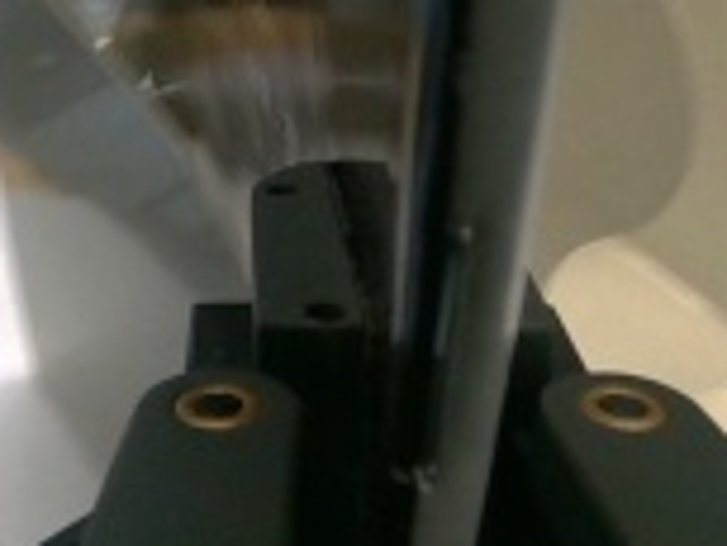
<question>distance camera the spot at [444, 254]
1. 63 mm
2. 135 mm
3. 198 mm
4. 92 mm</question>
<answer>1.</answer>
<question>How far into the scene is the spot at [21, 462], counting from the camera?
1. 1501 mm
2. 687 mm
3. 144 mm
4. 314 mm</question>
<answer>4.</answer>
<question>The spot at [468, 277]: less than 50 mm from camera?
1. No
2. Yes</question>
<answer>1.</answer>
